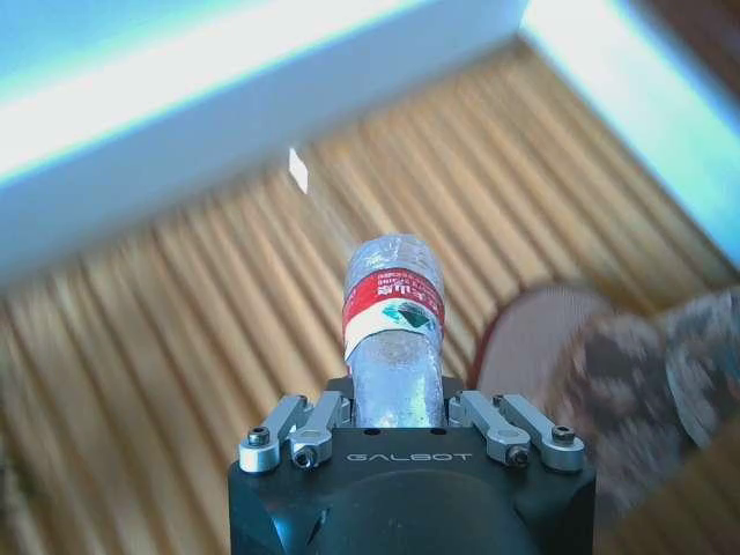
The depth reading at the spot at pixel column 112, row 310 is 142 cm.
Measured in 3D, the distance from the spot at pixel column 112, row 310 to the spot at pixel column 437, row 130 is 130 cm.
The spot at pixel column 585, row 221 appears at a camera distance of 169 cm.
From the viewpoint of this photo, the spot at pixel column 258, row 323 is 145 cm away.
